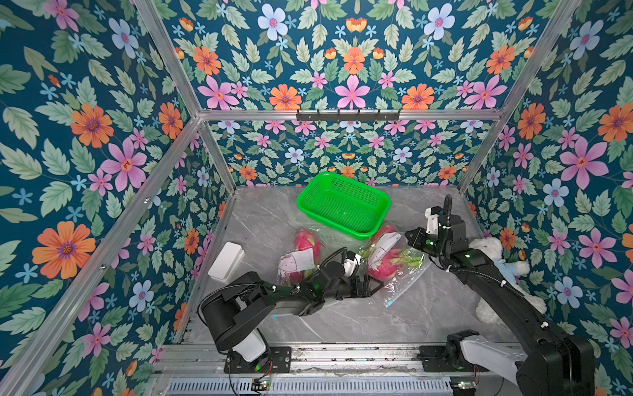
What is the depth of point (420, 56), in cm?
79.7
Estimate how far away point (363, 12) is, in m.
0.708
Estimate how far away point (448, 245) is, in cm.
61.5
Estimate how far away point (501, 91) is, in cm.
89.0
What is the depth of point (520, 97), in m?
0.875
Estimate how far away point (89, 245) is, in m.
0.558
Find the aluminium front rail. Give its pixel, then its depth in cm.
(173, 371), 73.6 cm
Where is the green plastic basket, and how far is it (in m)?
(348, 203), 1.155 m
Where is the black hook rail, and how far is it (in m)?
(318, 116), 0.935 m
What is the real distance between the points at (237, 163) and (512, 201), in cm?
118.4
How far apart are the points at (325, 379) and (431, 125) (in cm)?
99.5
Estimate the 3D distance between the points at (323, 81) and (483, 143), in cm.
73.3
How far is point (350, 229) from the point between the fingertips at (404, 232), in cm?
21.8
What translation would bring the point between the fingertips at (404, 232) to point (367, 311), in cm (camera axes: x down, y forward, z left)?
28.0, 2.6, 12.4
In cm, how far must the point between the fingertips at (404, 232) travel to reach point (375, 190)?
31.6
